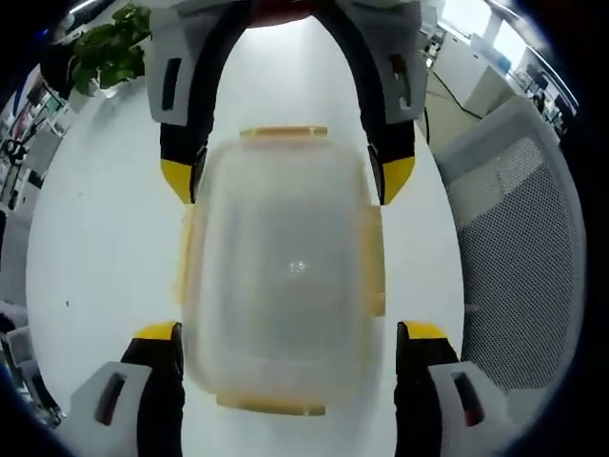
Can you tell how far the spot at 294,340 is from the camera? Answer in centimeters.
Estimated at 15.5cm.

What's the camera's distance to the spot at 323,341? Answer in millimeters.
Roughly 153mm from the viewpoint.

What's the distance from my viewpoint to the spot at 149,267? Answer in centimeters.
Approximately 17.3cm.

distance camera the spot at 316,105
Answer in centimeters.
22.9cm from the camera.

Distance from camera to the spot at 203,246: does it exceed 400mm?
nope

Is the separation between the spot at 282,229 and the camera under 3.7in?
nope

